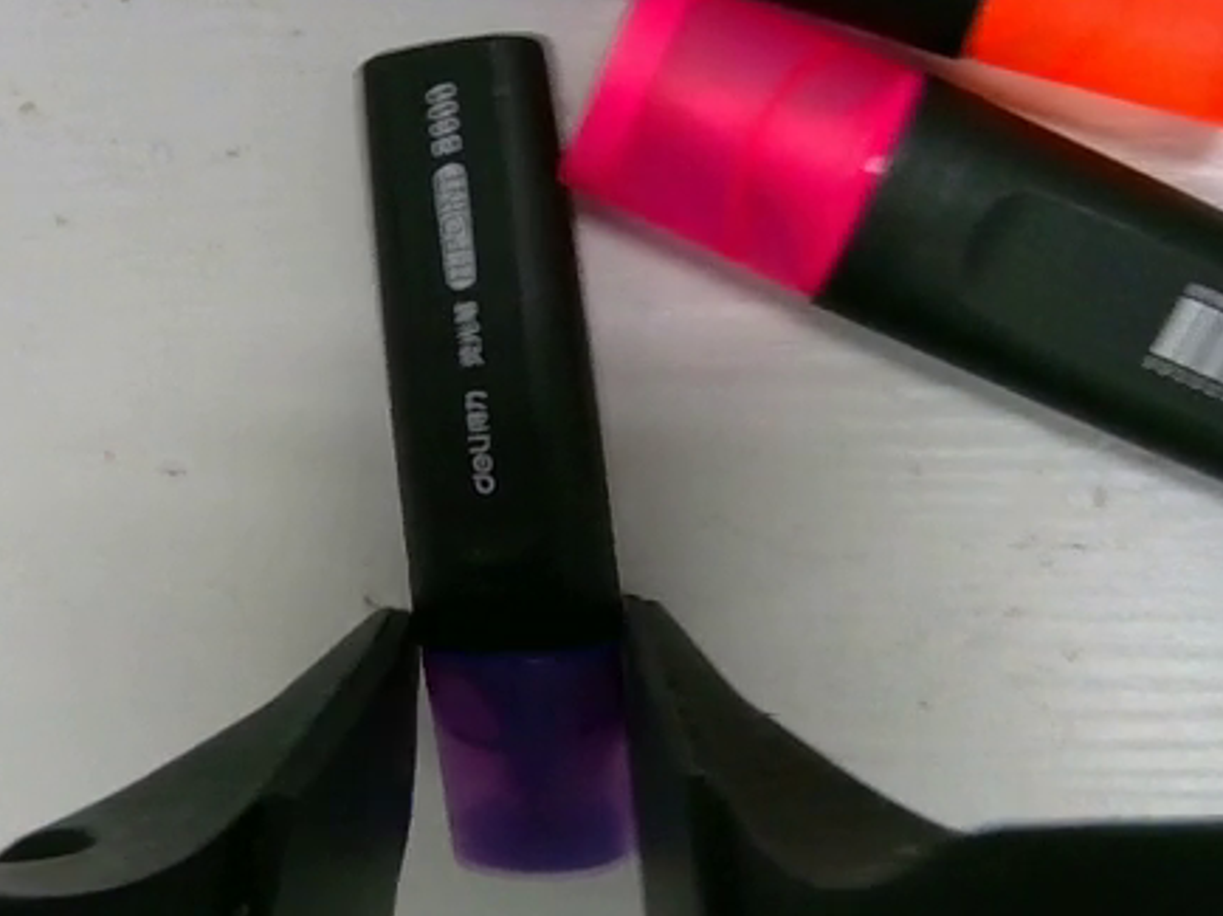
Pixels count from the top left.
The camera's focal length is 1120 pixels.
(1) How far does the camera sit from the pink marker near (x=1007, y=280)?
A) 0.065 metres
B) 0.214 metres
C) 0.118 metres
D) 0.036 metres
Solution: C
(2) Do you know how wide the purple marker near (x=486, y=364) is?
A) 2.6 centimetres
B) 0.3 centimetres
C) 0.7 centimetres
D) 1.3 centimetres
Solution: A
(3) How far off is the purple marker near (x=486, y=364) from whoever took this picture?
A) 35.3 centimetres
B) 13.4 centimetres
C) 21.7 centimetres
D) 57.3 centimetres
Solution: B
